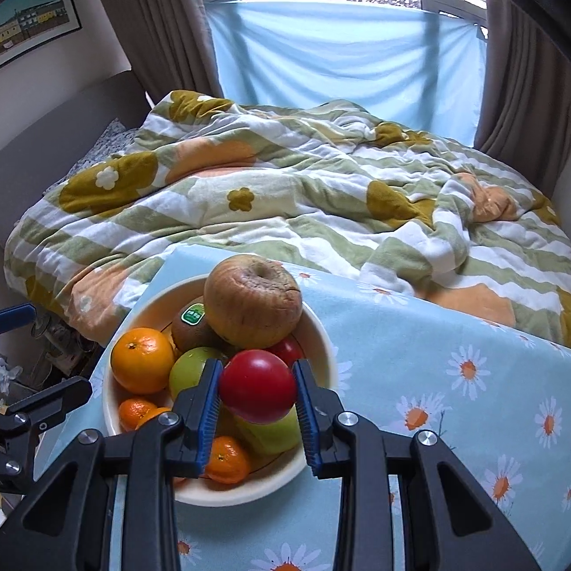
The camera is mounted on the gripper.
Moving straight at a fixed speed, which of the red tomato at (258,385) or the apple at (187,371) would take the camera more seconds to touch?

The apple

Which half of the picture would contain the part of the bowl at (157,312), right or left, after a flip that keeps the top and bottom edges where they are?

Right

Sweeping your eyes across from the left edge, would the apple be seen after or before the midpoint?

Before

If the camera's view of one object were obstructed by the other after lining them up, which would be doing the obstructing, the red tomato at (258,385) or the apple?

The red tomato

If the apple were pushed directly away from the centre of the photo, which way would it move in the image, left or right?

Left

